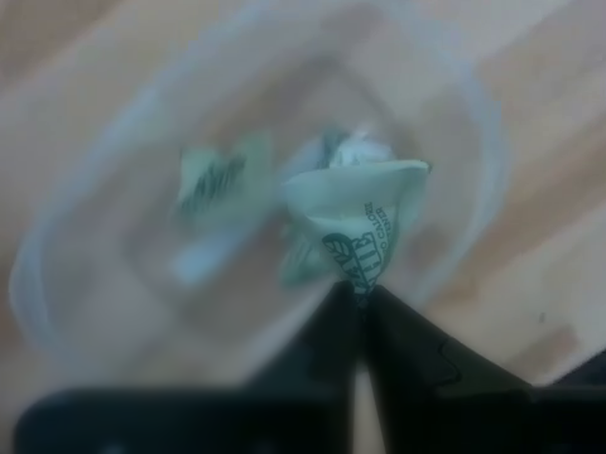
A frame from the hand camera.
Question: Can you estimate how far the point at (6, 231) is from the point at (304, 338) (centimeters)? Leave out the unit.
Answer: 19.2

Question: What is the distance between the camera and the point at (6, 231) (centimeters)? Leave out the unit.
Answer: 20.1

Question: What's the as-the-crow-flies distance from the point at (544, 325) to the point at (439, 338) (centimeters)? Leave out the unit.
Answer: 14.6

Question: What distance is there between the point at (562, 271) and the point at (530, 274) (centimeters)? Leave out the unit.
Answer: 1.5

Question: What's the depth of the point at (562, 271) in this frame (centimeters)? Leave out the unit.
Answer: 18.0

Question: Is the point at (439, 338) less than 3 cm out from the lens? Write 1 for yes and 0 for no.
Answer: 0

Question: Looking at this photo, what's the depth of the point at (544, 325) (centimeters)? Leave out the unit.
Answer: 18.5

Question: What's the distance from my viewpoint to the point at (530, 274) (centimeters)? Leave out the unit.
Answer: 18.0

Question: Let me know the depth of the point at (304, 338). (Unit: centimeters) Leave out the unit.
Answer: 7.4

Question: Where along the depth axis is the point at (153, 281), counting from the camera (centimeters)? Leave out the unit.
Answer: 18.7

